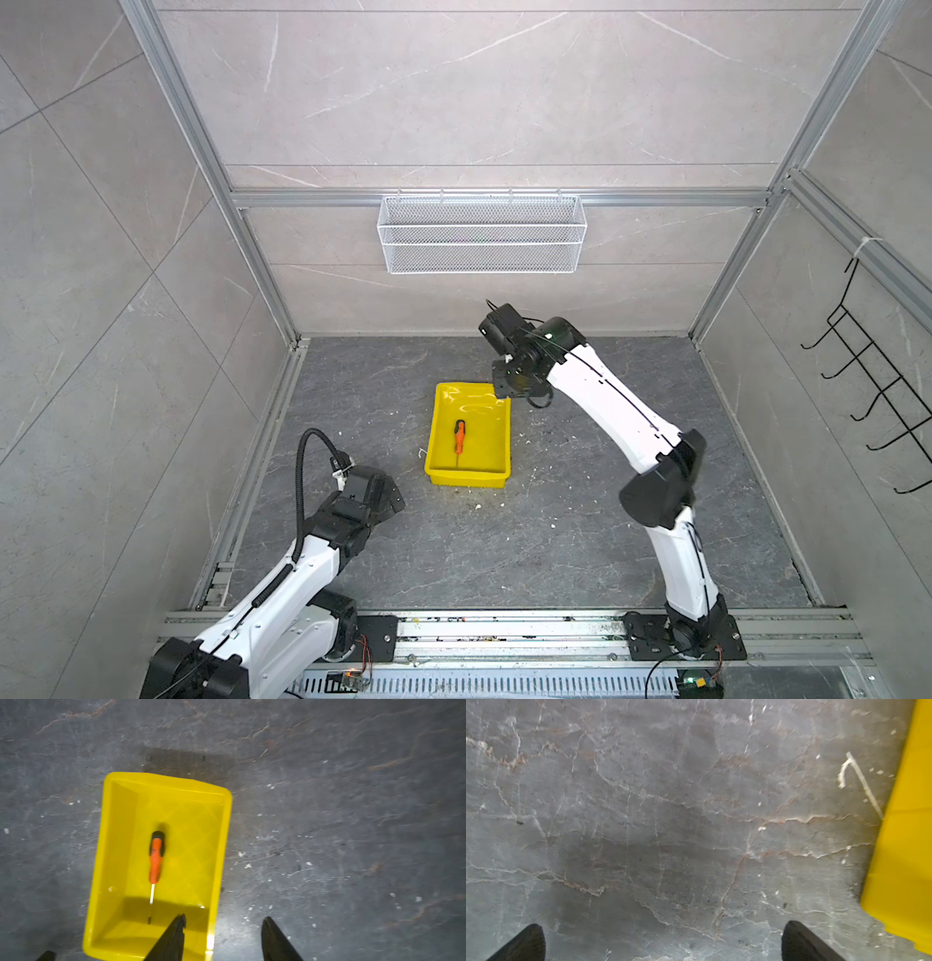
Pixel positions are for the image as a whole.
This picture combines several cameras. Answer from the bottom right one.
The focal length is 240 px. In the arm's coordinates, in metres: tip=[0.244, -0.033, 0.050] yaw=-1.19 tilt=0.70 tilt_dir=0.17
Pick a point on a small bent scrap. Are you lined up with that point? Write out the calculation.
Small bent scrap: at (870, 793)
Spot straight below the gripper: (647, 921)
Offset right in the image ≈ 0.156 m
Offset up in the image ≈ 0.073 m
Image right, in the arm's axes = (cos(yaw), sin(yaw)) = (cos(-1.19), sin(-1.19)) = (0.372, -0.928)
Image up, in the arm's axes = (-sin(yaw), cos(yaw)) = (0.928, 0.372)
Move = offset right × image right + offset up × image up = 0.156 × (0.372, -0.928) + 0.073 × (0.928, 0.372) = (0.126, -0.118) m
Goal = tip + move = (0.244, -0.033) + (0.126, -0.118) = (0.370, -0.151) m
Distance to move = √(0.126² + (-0.118)²) = 0.173 m
Lined up (within 0.02 m)? 0.173 ≥ 0.02, so no
